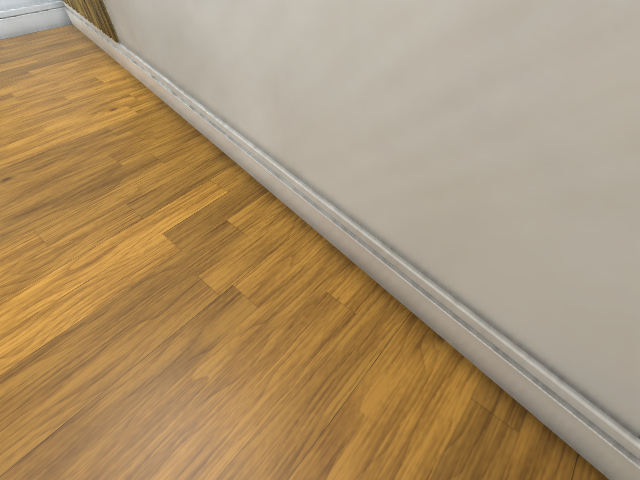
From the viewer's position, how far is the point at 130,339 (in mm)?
458

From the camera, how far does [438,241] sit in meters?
0.396

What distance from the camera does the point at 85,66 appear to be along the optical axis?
3.424 ft

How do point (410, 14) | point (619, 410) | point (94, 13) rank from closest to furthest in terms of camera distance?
point (410, 14), point (619, 410), point (94, 13)

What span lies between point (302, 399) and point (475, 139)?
1.184 ft

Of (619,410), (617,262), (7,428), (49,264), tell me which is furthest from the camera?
(49,264)

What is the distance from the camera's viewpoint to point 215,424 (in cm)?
39.1

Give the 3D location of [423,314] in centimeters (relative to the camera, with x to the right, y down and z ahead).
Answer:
(15.3, 11.0, 47.3)

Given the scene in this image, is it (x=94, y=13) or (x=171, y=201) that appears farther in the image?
(x=94, y=13)

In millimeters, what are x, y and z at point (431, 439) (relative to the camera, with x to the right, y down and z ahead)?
(135, 241, 385)

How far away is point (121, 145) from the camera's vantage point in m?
0.763

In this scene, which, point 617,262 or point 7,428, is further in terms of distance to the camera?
point 7,428

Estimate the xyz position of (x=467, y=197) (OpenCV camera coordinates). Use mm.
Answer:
(154, -44, 333)

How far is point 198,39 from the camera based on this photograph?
59.7 centimetres

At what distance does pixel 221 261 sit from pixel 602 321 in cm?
50.1

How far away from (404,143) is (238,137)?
16.36 inches

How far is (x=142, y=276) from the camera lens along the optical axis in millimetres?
527

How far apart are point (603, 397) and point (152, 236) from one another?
2.208 ft

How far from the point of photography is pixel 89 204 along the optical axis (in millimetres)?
633

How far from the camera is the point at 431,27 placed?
0.274 m

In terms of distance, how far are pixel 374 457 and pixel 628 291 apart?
30.5 cm

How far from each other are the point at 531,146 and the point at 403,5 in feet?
0.543

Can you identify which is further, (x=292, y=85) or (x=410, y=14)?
(x=292, y=85)
